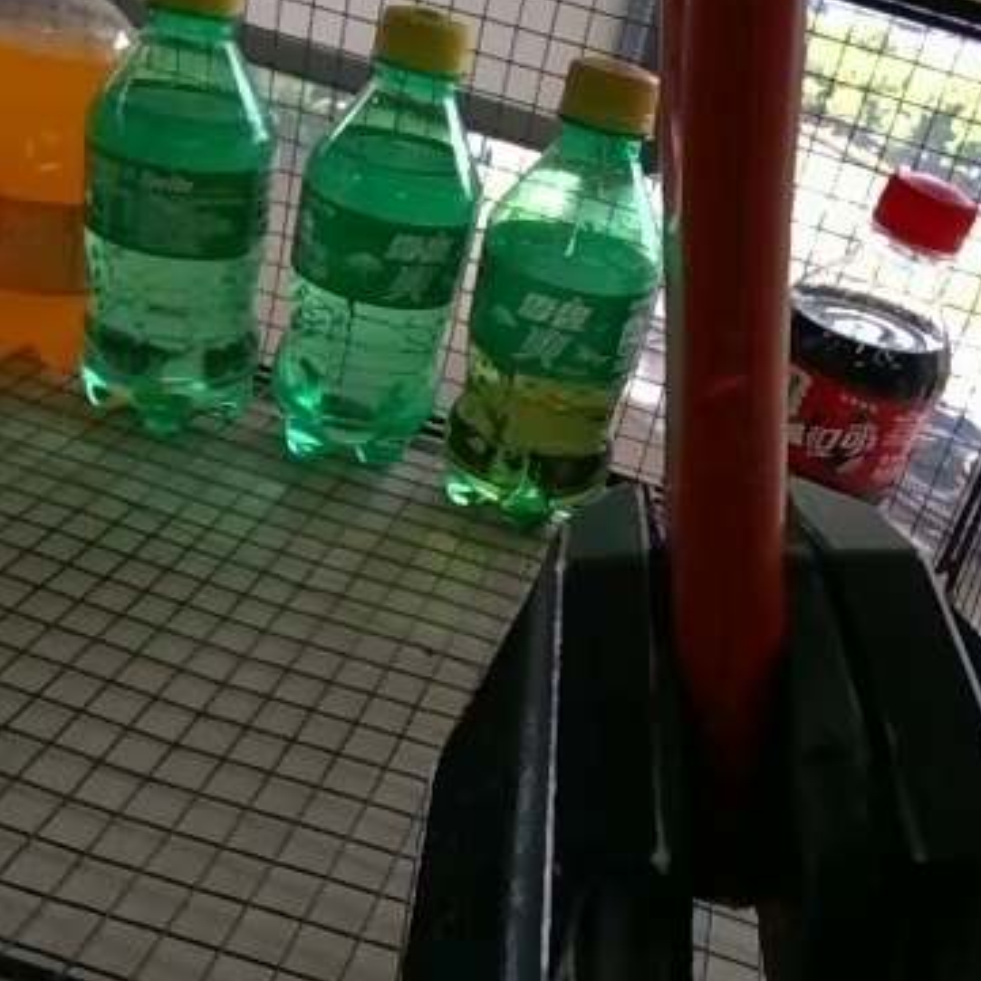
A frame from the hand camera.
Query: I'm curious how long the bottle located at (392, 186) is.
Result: 0.152 m
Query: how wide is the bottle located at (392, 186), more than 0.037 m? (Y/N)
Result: Y
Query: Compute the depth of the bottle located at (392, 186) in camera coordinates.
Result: 0.348 m
